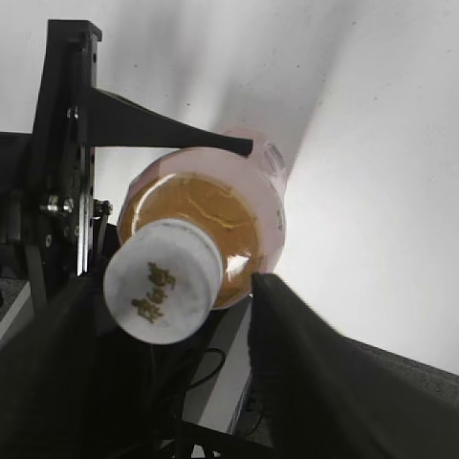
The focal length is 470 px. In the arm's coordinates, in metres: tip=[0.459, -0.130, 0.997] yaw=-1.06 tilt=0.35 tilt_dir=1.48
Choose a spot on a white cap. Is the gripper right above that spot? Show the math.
White cap: at (162, 279)
Spot straight below the gripper: (173, 309)
Offset right in the picture ≈ -0.002 m
Offset up in the picture ≈ 0.008 m
Picture right, in the arm's axes = (cos(yaw), sin(yaw)) = (cos(-1.06), sin(-1.06)) = (0.489, -0.872)
Picture up, in the arm's axes = (-sin(yaw), cos(yaw)) = (0.872, 0.489)
Move = offset right * picture right + offset up * picture up = -0.002 * (0.489, -0.872) + 0.008 * (0.872, 0.489) = (0.006, 0.006) m
Goal = tip + move = (0.459, -0.130) + (0.006, 0.006) = (0.465, -0.124) m
Distance to move = sqrt(0.006^2 + 0.006^2) = 0.008 m
Lined up (within 0.02 m)? 0.008 < 0.02, so yes
